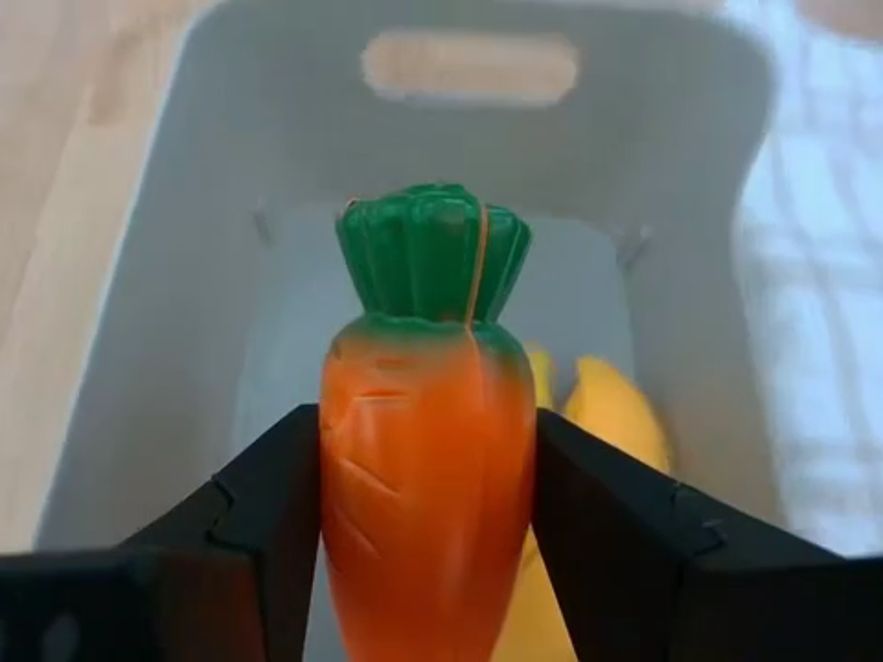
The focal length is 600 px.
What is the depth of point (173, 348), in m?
0.15
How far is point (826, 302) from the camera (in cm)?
17.2
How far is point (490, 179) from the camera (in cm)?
19.4
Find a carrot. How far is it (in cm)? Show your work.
Location: (425, 423)
Endpoints: (321, 422), (534, 422)
Apparent size = 534 - 321 = 213 px
True size ≈ 3.3 cm
Distance = focal length · true size / apparent size = 600 · 3.3 / 213 = 9.3 cm
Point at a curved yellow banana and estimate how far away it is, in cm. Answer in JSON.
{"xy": [606, 407], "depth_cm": 15.6}
